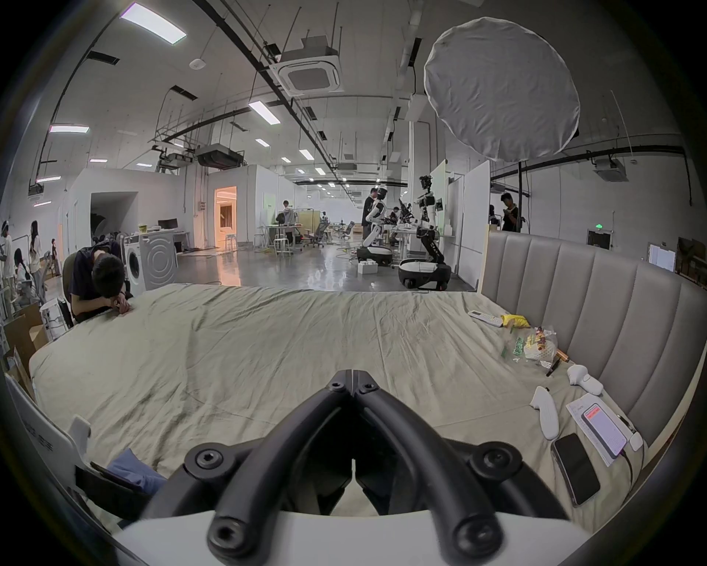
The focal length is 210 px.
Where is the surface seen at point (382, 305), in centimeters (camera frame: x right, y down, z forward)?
(12.1, 9.4, 86.3)

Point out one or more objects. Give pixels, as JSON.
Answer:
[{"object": "person", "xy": [99, 284]}, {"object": "shirt", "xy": [133, 470]}, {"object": "grey headboard", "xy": [592, 305]}]

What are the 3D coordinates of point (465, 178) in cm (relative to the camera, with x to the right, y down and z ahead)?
(182.4, -171.2, 282.0)

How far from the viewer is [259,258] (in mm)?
4918

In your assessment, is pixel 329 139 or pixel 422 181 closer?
pixel 422 181

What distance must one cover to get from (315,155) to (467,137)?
736.3 centimetres

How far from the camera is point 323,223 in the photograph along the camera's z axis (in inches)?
265.48

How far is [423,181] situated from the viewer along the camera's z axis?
2.496 m

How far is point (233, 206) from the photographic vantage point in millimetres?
6405

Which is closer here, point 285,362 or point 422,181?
point 285,362

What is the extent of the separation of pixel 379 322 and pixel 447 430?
45.2 centimetres

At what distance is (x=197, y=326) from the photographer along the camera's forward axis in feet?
1.917

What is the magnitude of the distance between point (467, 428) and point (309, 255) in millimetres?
5394

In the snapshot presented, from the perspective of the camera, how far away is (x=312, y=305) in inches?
33.16

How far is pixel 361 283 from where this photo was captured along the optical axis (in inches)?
119.80

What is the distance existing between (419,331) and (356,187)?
720.4 centimetres

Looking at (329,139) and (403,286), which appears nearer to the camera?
(403,286)

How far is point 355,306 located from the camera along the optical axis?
2.776ft
